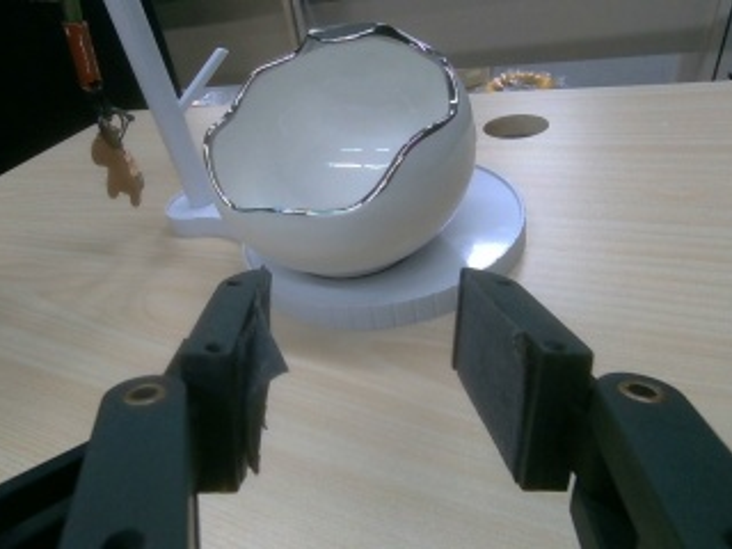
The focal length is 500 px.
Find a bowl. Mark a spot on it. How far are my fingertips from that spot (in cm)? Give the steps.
Where the fingertips would meet: pixel (358, 303), depth ~ 11.2 cm
Bowl: pixel (339, 145), depth ~ 29.4 cm
Ahead = object depth - fingertip depth = 29.4 - 11.2 = 18.2 cm
Right of the fingertips ~ 0.3 cm
Down from the fingertips ~ -8.3 cm
Straight-line distance = sqrt(ahead**2 + right**2 + down**2) = sqrt(18.2**2 + 0.3**2 + (-8.3)**2) = 20.0 cm
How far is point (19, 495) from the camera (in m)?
0.06
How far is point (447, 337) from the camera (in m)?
0.23
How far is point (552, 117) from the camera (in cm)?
40.4
